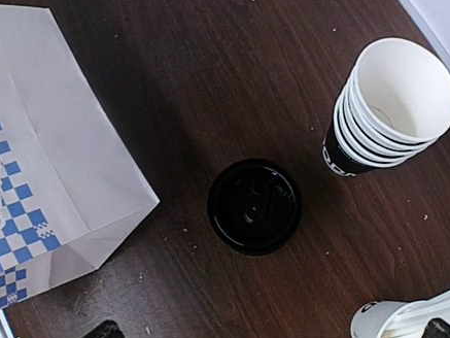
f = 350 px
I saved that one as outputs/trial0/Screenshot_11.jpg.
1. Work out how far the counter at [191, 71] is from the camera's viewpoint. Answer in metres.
0.434
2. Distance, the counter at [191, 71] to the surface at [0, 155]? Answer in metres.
0.265
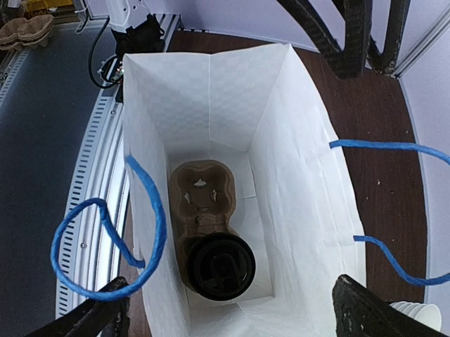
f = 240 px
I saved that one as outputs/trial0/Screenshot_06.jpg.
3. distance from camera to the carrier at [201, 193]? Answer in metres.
0.421
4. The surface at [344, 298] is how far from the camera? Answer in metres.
0.081
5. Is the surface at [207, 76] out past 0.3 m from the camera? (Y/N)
N
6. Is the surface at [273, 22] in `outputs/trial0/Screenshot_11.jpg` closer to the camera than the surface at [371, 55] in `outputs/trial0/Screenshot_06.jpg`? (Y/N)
N
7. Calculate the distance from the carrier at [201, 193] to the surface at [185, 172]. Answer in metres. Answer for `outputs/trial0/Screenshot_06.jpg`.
0.052
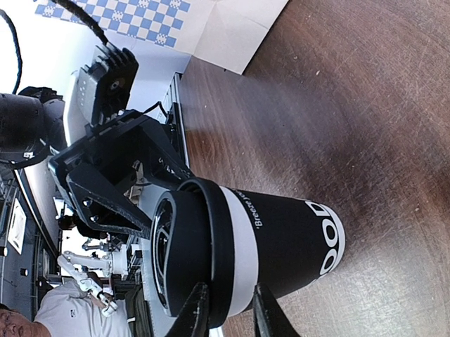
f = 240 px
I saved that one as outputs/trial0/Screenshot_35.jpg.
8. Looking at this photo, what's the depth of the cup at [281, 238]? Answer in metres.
0.117
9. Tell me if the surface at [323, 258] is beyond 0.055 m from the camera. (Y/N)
Y
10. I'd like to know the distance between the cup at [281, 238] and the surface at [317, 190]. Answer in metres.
0.087
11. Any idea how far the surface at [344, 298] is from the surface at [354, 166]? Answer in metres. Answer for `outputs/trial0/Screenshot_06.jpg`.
0.463
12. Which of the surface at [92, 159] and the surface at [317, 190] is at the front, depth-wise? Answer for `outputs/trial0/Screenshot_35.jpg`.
surface at [92, 159]
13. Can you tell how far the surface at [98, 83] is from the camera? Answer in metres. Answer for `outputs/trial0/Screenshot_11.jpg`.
0.437
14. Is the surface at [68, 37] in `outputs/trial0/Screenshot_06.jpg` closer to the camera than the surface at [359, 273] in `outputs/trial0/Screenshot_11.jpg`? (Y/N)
N
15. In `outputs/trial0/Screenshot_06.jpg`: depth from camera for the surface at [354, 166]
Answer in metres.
0.479
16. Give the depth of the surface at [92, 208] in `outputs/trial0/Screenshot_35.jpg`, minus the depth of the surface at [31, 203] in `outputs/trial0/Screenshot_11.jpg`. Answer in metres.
-0.064
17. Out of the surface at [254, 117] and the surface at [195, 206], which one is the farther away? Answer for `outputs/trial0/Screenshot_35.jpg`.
surface at [254, 117]
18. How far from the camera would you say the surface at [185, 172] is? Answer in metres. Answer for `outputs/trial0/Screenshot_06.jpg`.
0.393
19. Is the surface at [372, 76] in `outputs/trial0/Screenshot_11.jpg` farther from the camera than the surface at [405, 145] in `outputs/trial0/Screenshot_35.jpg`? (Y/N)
Y
